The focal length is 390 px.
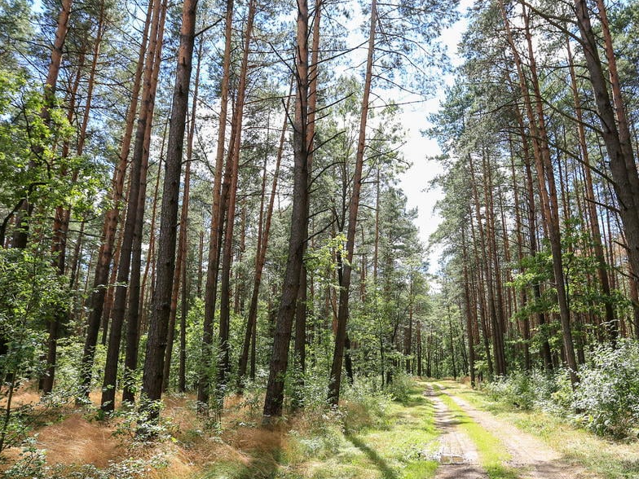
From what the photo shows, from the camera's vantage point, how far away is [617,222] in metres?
20.3

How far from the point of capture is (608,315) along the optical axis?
12.3 m

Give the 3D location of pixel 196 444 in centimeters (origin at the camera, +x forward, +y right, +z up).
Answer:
(713, -210, -366)

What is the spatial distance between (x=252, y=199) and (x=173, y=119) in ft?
53.4

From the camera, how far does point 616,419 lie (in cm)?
761

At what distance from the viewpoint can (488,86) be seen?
14.3 meters

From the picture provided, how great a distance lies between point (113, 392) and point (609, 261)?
32598 mm

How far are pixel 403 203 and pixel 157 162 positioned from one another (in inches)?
607

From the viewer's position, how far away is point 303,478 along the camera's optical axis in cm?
611

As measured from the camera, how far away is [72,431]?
771cm

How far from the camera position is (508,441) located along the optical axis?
846cm

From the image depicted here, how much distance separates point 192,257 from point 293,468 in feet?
102

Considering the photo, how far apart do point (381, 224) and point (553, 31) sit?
686 inches

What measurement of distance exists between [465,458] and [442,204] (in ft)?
70.0

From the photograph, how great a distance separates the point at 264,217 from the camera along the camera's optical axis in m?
22.4

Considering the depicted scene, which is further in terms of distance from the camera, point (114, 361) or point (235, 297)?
point (235, 297)

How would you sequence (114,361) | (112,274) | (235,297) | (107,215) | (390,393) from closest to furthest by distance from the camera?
(114,361), (107,215), (390,393), (112,274), (235,297)

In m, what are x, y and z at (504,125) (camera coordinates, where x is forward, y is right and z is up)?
(12.36, 6.14, 3.73)

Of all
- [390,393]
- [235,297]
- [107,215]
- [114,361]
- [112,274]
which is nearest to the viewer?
[114,361]

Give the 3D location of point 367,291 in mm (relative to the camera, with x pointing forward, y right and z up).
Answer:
(22677, 3013, -3092)

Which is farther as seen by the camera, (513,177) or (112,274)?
(112,274)

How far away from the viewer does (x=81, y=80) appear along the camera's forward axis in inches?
624

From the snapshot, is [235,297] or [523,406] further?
[235,297]
